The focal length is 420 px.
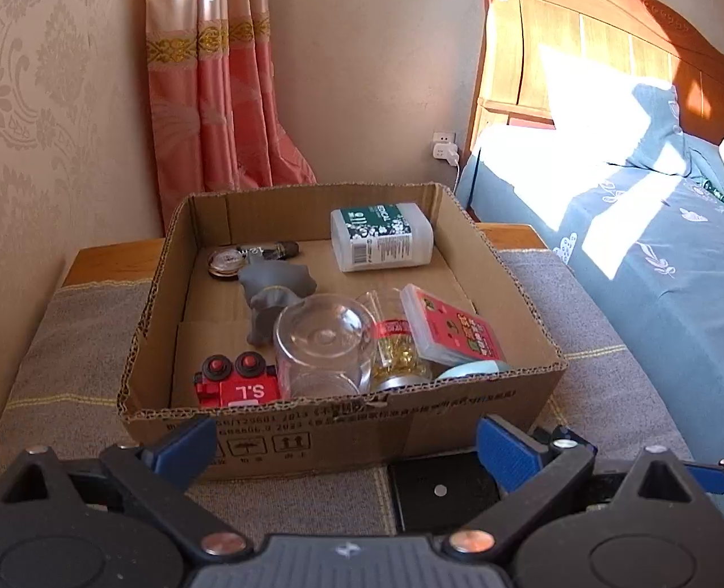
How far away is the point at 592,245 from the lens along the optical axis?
2.645ft

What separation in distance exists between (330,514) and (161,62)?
2.518ft

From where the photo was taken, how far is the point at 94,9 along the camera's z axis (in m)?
0.40

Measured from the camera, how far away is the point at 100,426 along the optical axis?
0.24 m

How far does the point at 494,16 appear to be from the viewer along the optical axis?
1.05 metres

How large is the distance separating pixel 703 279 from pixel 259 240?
856mm

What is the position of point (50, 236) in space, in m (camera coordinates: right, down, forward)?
(-0.339, -0.069, 0.368)

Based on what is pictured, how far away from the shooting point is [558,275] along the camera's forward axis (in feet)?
1.42

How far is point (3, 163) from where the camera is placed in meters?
0.27

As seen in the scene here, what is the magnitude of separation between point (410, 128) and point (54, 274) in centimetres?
128.2

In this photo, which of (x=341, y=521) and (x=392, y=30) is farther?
(x=392, y=30)

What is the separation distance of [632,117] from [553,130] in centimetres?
32.2

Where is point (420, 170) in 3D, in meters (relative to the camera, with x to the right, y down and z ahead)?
(0.218, -0.459, 1.524)

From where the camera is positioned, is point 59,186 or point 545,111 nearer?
point 59,186

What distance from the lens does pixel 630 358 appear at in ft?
1.12

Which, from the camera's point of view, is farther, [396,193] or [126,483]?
[396,193]

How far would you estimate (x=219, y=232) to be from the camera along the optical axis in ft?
1.28

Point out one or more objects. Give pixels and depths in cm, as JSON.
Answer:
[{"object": "cardboard box", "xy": [352, 426], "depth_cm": 21.4}, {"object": "pink curtain", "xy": [222, 86], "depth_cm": 71.2}, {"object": "pink card case", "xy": [452, 330], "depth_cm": 27.5}]
